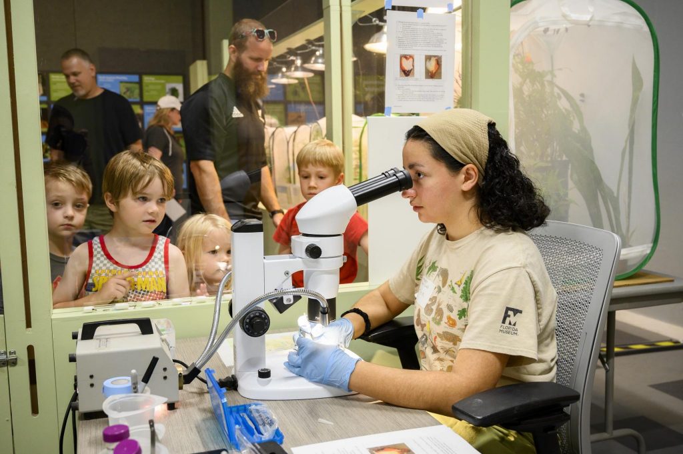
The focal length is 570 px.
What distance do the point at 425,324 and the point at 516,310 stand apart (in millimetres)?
335

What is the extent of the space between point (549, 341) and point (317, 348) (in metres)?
0.60

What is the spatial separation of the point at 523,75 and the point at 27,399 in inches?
88.9

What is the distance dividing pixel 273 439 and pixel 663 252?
13.3 feet

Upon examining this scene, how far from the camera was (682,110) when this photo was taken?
13.4 feet

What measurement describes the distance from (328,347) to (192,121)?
974mm

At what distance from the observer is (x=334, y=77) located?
2.10 meters

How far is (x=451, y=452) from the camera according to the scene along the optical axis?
43.9 inches

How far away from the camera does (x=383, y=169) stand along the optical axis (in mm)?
2145

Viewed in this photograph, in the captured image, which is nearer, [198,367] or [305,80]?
[198,367]

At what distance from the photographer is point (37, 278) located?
180 cm

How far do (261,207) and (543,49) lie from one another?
1439 millimetres

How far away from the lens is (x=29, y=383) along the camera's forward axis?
1.82m

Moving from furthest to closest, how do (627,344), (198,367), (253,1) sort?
(627,344)
(253,1)
(198,367)

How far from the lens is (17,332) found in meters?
1.79

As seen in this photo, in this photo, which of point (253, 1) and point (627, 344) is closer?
point (253, 1)

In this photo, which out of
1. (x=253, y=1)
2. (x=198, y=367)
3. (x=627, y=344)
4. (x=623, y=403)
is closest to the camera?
(x=198, y=367)

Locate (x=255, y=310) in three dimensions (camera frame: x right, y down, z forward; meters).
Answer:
(-0.20, 0.20, 1.37)

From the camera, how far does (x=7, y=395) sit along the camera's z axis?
70.8 inches

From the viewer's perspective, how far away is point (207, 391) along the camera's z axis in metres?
1.44

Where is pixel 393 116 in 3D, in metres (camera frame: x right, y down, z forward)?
(0.20, -0.42, 2.16)

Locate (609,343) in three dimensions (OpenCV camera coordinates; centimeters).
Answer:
(125, 54, 267)
